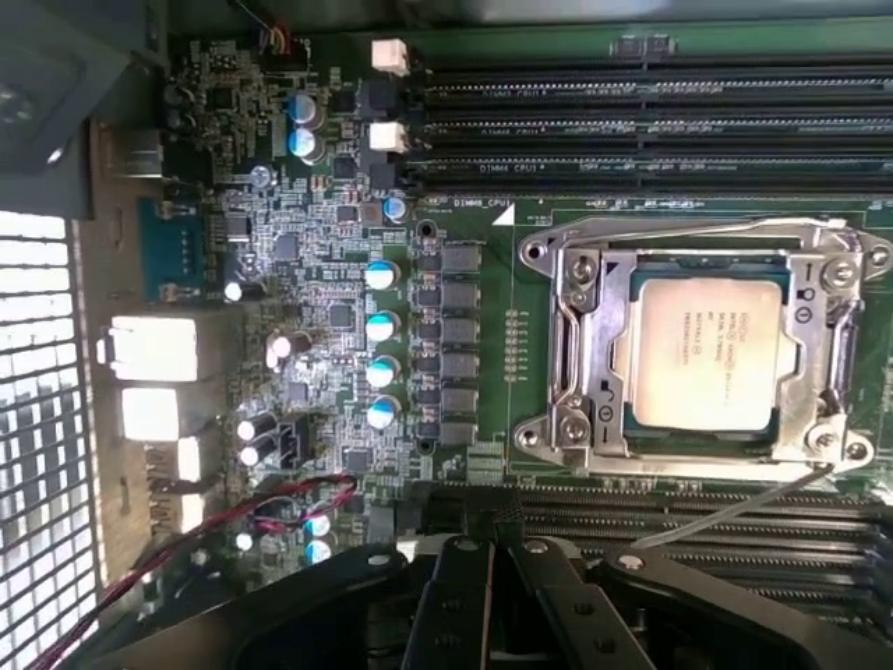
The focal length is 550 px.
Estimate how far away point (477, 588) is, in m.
0.098
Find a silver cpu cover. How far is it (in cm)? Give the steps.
Pixel: (715, 327)
Opposite edges: (550, 342), (854, 351)
Span in pixels = sqrt((854 - 550)^2 + (351 - 342)^2) = 304 px
Real span: about 8.3 cm
Distance from the camera = focal length * real span / span in pixels = 550 * 8.3 / 304 = 15.0 cm
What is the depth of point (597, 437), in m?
0.158
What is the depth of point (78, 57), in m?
0.105
